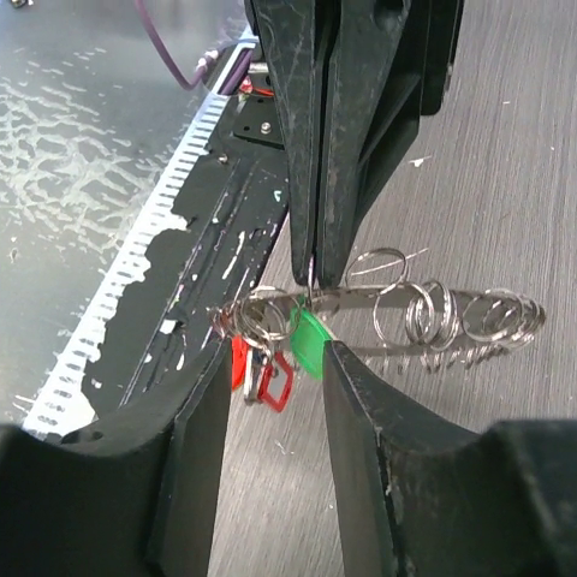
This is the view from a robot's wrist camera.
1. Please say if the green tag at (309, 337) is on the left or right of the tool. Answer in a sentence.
With the gripper as reference, the green tag at (309, 337) sits to the right.
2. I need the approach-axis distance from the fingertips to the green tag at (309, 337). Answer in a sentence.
The green tag at (309, 337) lies ahead of the gripper tips, along the gripper axis, by 17 mm.
